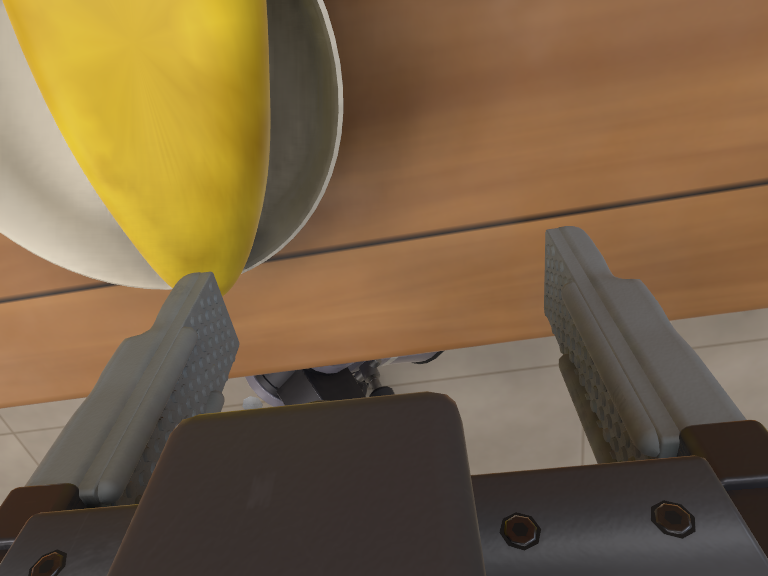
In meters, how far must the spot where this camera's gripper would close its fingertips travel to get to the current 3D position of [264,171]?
0.051

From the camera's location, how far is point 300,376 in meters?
0.644

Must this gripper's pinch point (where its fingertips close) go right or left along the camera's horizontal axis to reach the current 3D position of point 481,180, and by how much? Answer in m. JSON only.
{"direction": "right", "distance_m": 0.043}

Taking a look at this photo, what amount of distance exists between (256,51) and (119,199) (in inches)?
2.23

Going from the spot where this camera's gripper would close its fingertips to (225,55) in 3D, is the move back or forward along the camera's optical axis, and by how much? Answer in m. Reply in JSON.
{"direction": "back", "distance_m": 0.033}

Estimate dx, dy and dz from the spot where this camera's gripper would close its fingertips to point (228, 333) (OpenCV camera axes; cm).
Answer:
(-4.6, 1.3, 0.2)

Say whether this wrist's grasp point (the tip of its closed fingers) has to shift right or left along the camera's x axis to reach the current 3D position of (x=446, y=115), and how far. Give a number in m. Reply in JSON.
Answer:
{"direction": "right", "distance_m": 0.026}

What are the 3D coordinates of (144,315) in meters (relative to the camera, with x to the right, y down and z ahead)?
(-0.123, 0.014, 0.274)

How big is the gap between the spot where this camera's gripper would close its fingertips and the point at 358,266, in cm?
9.9

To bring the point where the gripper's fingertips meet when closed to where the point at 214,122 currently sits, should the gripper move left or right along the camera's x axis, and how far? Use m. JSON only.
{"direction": "left", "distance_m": 0.042}

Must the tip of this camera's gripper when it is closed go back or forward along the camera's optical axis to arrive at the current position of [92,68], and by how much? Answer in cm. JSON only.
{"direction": "back", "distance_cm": 3.7}

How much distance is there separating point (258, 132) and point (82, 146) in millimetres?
44

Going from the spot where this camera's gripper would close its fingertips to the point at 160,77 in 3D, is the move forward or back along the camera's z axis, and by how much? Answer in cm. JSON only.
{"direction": "back", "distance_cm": 3.3}

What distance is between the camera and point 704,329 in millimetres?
1133

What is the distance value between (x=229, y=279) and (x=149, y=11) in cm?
8.7

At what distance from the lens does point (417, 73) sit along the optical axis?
209mm

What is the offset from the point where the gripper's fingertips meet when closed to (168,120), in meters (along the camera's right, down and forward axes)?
(-0.053, -0.043, -0.025)

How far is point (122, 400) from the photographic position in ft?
0.361

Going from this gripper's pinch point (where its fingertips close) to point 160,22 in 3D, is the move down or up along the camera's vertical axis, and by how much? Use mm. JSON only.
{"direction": "up", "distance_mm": 59}

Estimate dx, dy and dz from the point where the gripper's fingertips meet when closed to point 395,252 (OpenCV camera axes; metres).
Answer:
(0.006, -0.018, 0.093)
